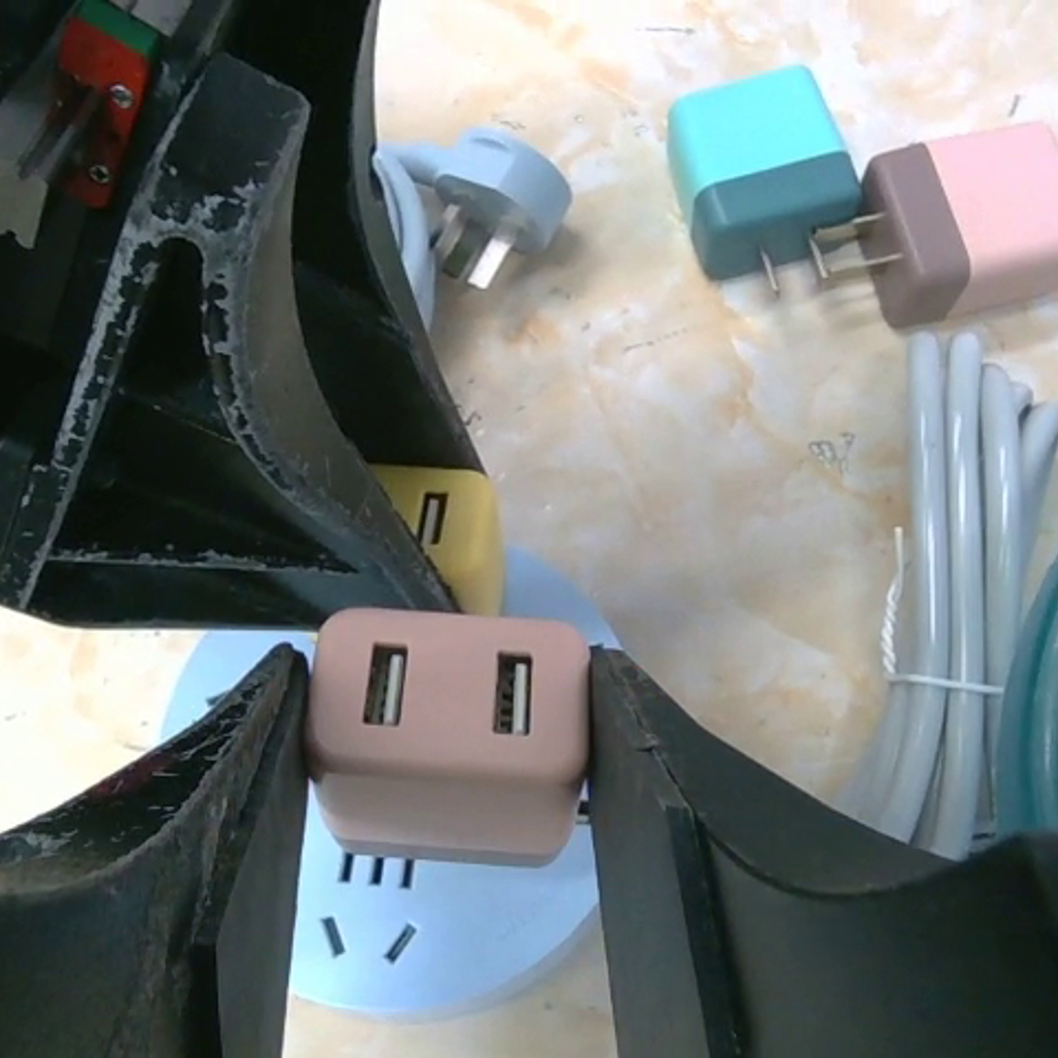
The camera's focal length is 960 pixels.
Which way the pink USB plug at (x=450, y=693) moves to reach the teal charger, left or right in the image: right.
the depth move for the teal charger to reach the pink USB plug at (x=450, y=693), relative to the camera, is closer
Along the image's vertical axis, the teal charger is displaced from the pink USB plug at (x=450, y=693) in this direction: up.
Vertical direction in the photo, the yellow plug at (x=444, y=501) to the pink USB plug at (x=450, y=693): down.
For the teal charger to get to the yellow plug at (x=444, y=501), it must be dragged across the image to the left.
